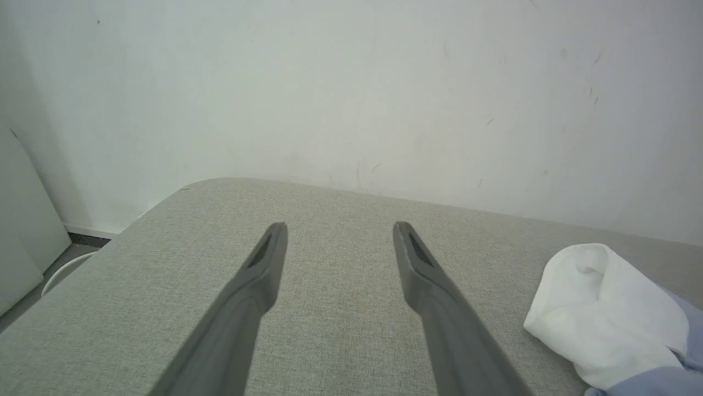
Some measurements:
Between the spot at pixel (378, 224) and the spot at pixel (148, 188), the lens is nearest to the spot at pixel (378, 224).
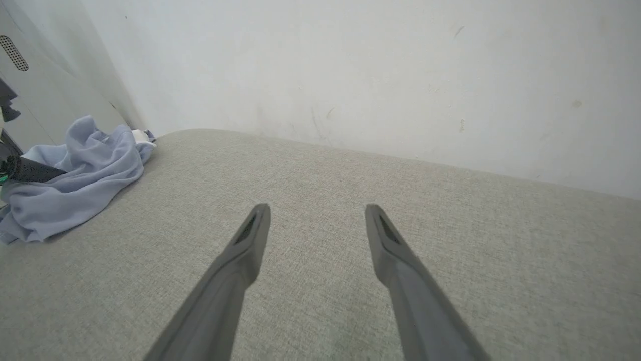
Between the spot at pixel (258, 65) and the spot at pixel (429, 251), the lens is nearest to the spot at pixel (429, 251).
